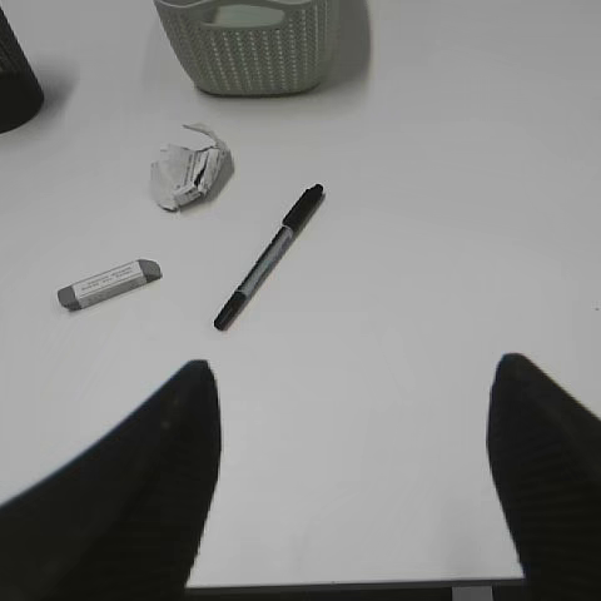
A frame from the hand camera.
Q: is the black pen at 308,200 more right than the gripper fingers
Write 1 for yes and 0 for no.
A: 0
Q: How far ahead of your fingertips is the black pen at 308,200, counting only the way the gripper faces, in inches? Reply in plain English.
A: Along where the gripper points, the separation between its tips and the black pen at 308,200 is 13.2 inches.
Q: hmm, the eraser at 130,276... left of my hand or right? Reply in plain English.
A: The side of the gripper that the eraser at 130,276 is on is the left.
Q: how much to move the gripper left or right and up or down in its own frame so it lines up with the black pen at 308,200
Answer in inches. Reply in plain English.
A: The sideways and vertical offset from the gripper's axis to the black pen at 308,200 is 1.2 inches to the left and 2.4 inches down.
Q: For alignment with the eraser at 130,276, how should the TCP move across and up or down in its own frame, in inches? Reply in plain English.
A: The sideways and vertical offset from the gripper's axis to the eraser at 130,276 is 5.7 inches to the left and 3.8 inches down.
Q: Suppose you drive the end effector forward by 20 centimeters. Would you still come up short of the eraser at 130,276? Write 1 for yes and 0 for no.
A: 1
